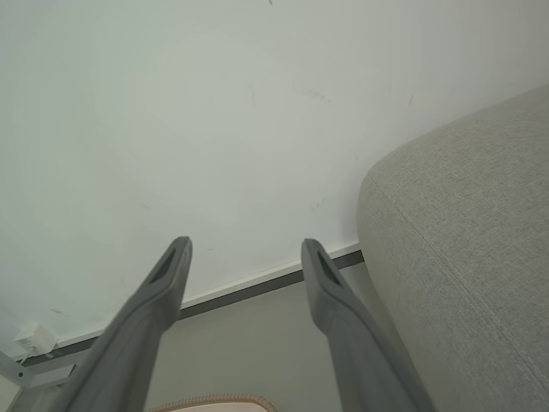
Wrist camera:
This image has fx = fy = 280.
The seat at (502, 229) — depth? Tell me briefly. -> Roughly 9.7 inches.
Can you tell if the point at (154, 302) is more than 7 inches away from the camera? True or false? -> False
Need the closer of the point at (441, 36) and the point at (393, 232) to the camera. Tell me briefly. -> Should be the point at (393, 232).
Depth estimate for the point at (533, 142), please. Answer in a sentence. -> That's 11.7 inches.
